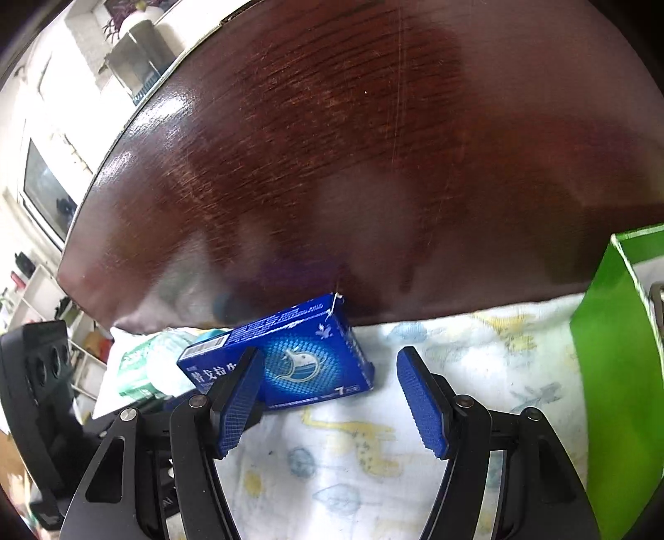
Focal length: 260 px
Who's closer to the camera, point column 378, row 288 or point column 436, row 111?
A: point column 436, row 111 B: point column 378, row 288
A
distance from camera to the dark polished wooden table at pixel column 332, row 145?
A: 33 mm B: 16 mm C: 69 mm D: 143 mm
C
Measure the straight-line distance from point column 244, row 281 to the dark polished wooden table at pixel column 332, row 145.
A: 162 mm B: 87 mm
B
What is the distance between the camera and point column 234, row 412?
A: 76 mm B: 33 mm C: 50 mm
A
What distance separates point column 195, row 402 from point column 275, row 319?
A: 39 mm B: 60 mm
B
camera to point column 195, row 402 distance pls
A: 72 mm B: 26 mm C: 43 mm D: 120 mm
A
For point column 275, row 319 and point column 169, row 160, whose distance to the camera is larger?
A: point column 275, row 319 B: point column 169, row 160
A
Point column 244, row 281 is how far from the camera?
A: 61 mm B: 131 mm
B
